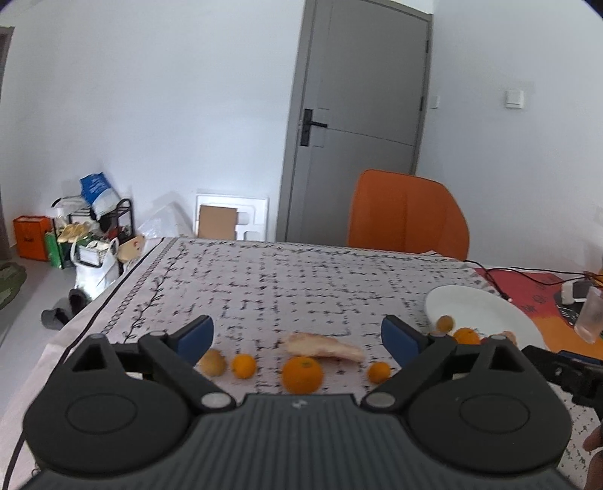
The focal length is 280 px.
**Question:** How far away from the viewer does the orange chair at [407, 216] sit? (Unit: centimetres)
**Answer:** 87.0 centimetres

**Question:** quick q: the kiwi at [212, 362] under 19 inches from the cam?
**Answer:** yes

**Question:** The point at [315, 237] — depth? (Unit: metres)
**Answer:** 1.850 metres

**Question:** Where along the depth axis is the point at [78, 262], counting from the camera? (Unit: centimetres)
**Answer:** 127.7 centimetres

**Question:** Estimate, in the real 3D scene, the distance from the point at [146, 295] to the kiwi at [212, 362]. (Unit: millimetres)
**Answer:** 171 millimetres

